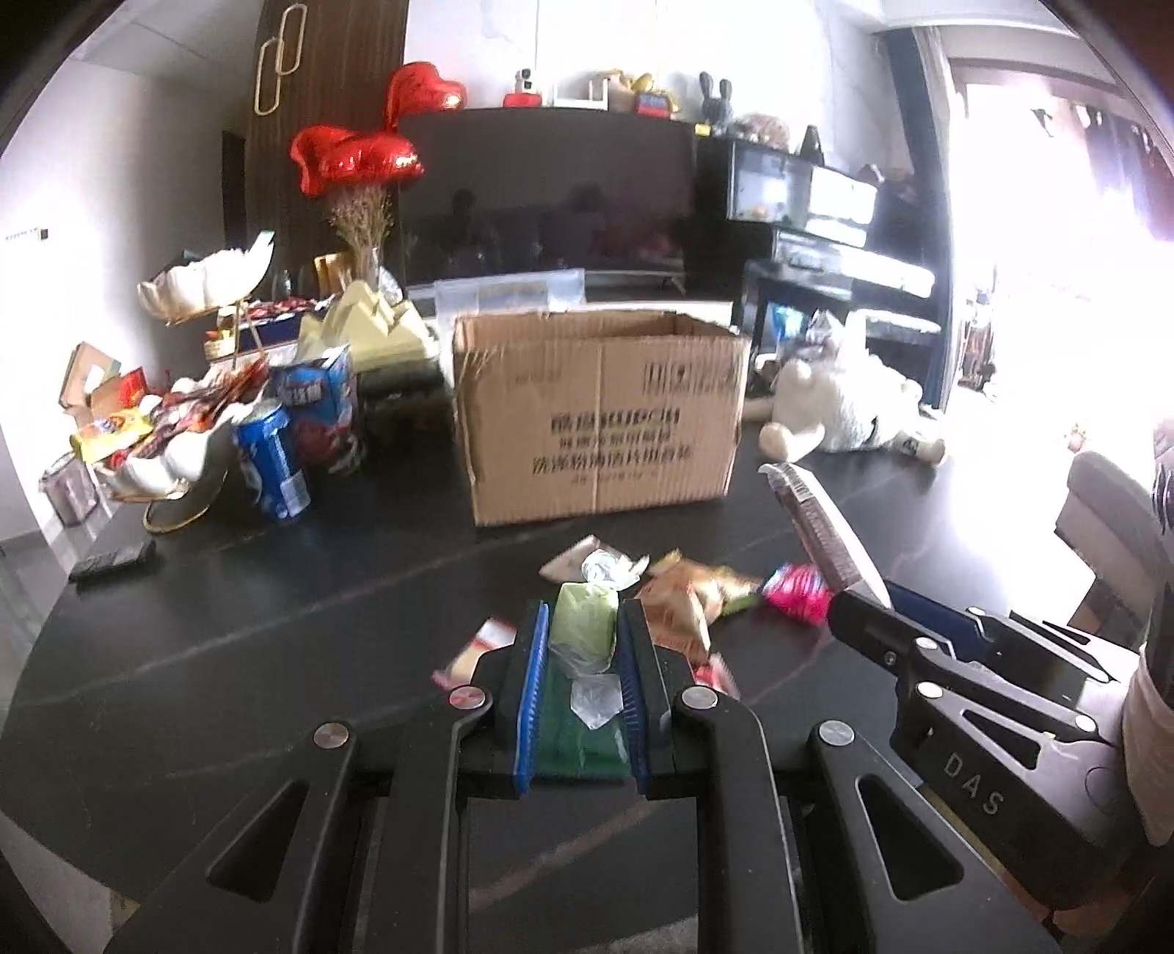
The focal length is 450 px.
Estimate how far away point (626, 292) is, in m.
1.595
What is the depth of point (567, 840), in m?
0.174
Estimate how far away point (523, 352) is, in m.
0.300
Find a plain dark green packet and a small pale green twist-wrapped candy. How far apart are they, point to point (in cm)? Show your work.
Plain dark green packet: pixel (572, 750), depth ≈ 21.0 cm
Small pale green twist-wrapped candy: pixel (585, 610), depth ≈ 12.1 cm
Offset across the image ≈ 10.1 cm
Depth offset = 21.0 - 12.1 = 8.9 cm
Distance = sqrt(offset across the image^2 + depth offset^2) = sqrt(10.1^2 + 8.9^2) = 13.5 cm
